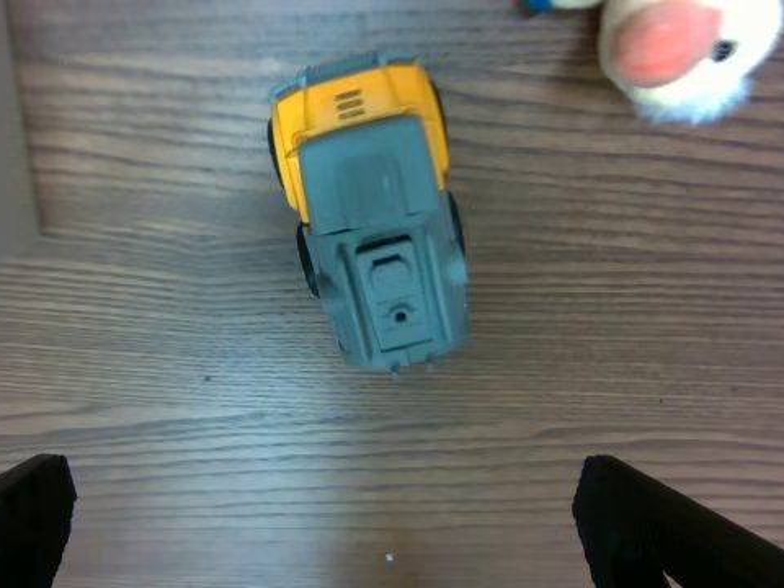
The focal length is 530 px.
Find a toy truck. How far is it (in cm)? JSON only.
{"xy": [358, 136], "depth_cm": 15.5}
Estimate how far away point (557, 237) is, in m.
0.229
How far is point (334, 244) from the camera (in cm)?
16.5
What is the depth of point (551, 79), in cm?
20.6
